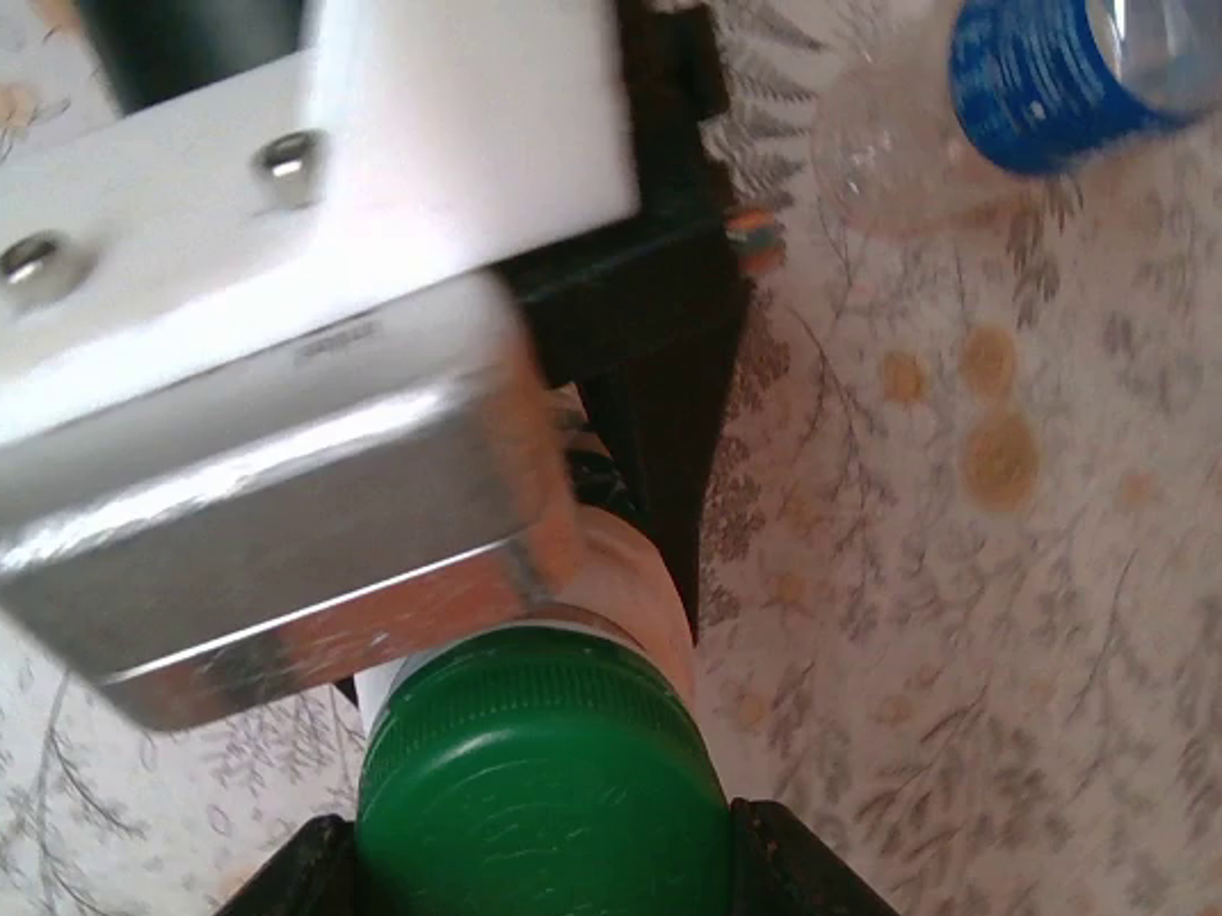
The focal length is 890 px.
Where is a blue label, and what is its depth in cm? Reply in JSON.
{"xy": [1040, 74], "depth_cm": 22.6}
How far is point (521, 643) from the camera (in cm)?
9.6
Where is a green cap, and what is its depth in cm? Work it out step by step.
Pixel: (542, 857)
Edge pixels: (355, 831), (729, 831)
Span in pixels = 729 − 355 = 374 px
Actual span ≈ 3.8 cm
Distance from the camera = focal length × actual span / span in pixels = 890 × 3.8 / 374 = 9.0 cm
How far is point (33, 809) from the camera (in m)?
0.273
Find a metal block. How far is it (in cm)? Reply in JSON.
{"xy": [245, 537], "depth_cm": 5.7}
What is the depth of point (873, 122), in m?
0.292
